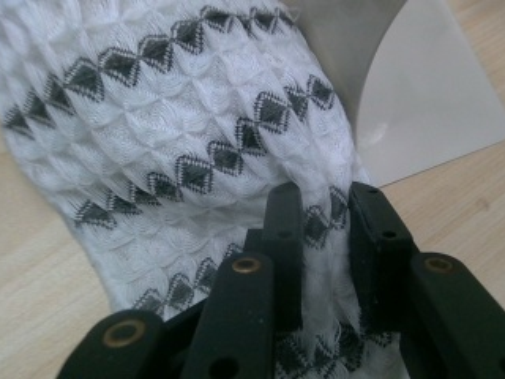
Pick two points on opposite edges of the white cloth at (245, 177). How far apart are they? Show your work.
Actual size ≈ 8.6 cm
Edge pixels: (61, 214), (355, 156)
Size in pixels = √((355 − 61)² + (214 − 156)²) = 300 px
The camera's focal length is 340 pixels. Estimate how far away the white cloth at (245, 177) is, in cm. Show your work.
Distance from the camera = focal length × actual size / size in pixels = 340 × 8.6 / 300 = 9.7 cm
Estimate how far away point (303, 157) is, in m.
0.093
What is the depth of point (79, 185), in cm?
9.3
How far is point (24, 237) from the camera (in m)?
0.111
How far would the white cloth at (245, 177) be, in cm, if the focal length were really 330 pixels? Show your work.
Distance from the camera = focal length × actual size / size in pixels = 330 × 8.6 / 300 = 9.5 cm
